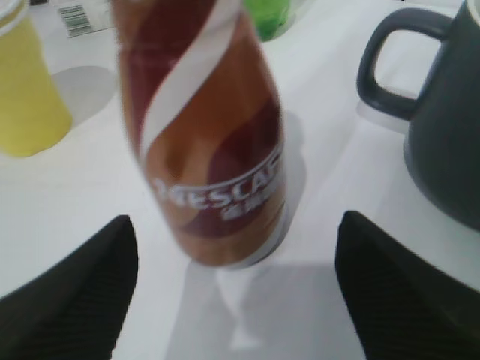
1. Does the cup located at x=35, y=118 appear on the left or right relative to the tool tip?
It's left for the cup located at x=35, y=118.
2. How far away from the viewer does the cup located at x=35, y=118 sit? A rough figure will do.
21 cm, roughly.
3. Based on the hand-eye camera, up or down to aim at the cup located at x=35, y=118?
Should be up.
